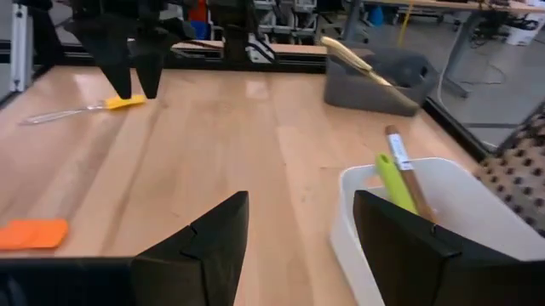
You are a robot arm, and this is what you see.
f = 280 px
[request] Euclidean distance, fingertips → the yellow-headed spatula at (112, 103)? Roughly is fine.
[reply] 44 centimeters
